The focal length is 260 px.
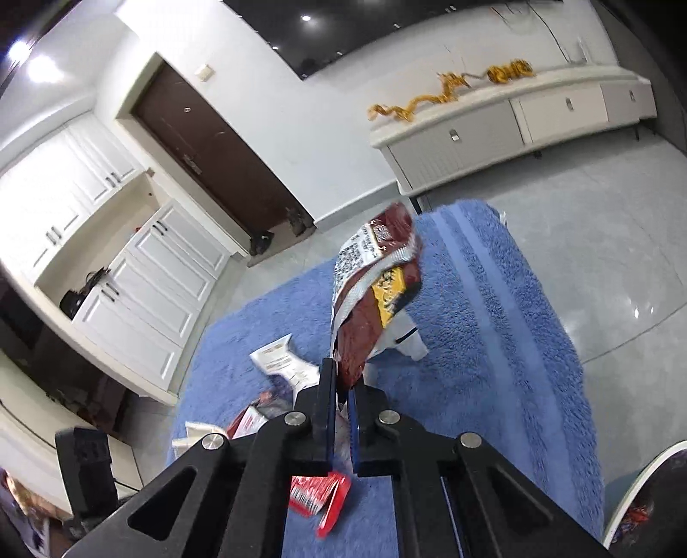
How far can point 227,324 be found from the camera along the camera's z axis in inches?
19.98

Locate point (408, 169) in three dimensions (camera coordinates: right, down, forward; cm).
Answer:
(29.2, -54.9, 99.8)

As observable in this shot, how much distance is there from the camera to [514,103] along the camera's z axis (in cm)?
67.0

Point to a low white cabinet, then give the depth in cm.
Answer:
(514, 120), 72.6 cm

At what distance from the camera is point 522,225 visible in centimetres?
77.0

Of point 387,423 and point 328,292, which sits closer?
point 387,423

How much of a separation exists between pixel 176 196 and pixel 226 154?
1.988ft

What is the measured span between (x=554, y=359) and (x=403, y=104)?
1318 mm

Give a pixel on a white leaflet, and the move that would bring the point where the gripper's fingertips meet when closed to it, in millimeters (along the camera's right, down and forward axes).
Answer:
[279,361], offset (-68, 34, 157)

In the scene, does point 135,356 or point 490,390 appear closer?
point 490,390

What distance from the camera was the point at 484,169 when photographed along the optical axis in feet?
3.552

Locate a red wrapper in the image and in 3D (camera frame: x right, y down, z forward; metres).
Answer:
(317, 493), at (-0.018, 0.157, 0.171)

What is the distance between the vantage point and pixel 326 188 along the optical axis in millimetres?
1437

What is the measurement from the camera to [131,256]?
1489 mm

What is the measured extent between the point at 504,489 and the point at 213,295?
2.360 meters

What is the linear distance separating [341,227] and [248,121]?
2.786 ft

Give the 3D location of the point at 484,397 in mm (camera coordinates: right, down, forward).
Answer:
(108, 74, 166)

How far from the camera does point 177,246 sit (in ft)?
6.214

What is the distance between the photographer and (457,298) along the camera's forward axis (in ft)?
0.769

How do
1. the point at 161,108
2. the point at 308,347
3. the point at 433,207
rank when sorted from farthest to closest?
the point at 161,108, the point at 433,207, the point at 308,347
